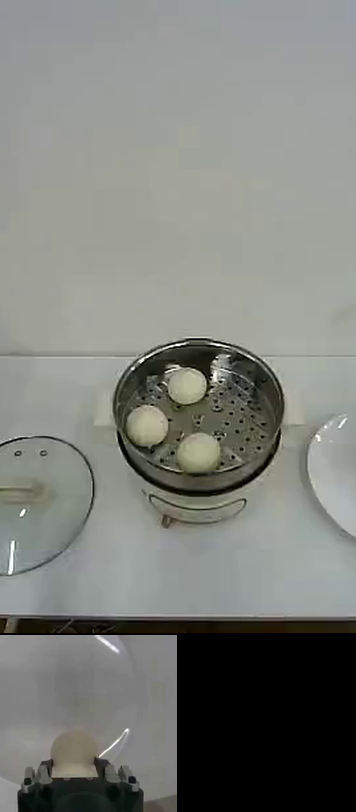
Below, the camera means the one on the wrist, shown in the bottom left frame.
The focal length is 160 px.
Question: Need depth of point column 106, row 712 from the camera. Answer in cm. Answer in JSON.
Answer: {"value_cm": 31.3}

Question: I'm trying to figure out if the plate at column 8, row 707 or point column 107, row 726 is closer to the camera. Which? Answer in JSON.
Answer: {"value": "plate at column 8, row 707"}

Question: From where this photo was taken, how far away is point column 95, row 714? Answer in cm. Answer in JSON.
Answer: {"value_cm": 30.5}

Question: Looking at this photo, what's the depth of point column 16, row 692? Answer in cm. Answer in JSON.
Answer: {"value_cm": 25.0}

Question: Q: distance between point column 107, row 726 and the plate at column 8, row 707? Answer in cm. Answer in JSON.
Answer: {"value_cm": 18.6}

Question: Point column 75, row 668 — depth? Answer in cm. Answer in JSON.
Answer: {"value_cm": 28.4}

